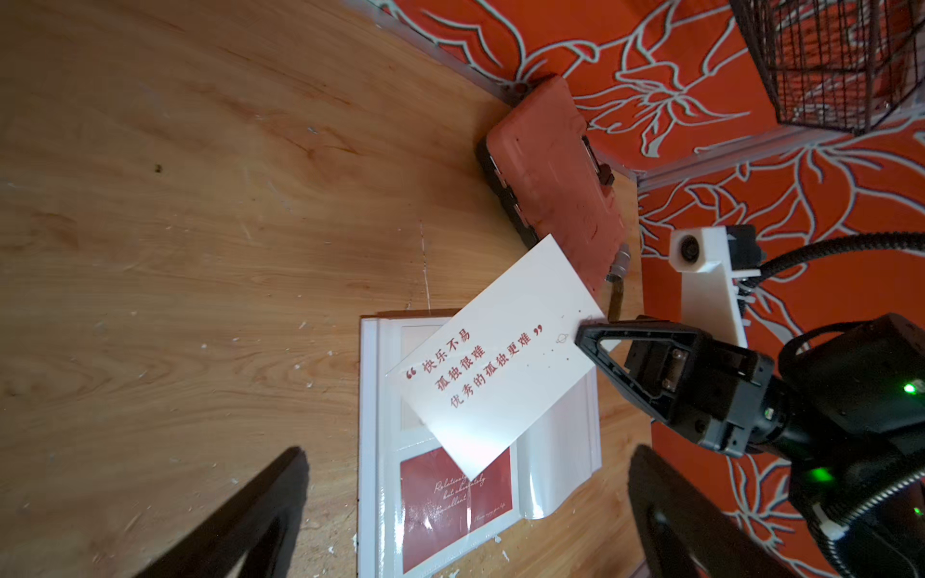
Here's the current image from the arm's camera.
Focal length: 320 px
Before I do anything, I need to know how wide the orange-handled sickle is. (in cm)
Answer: Not visible
